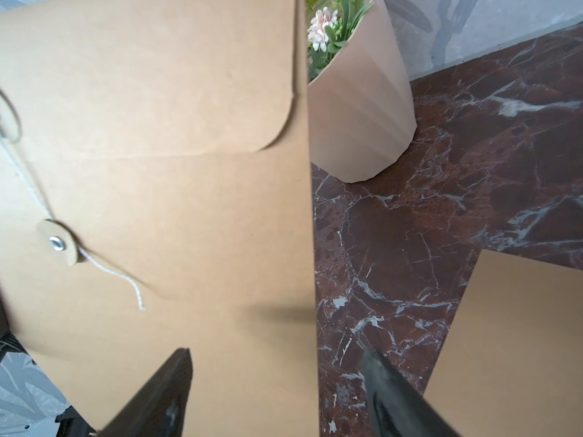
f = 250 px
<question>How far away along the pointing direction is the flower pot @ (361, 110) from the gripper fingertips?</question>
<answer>0.252m</answer>
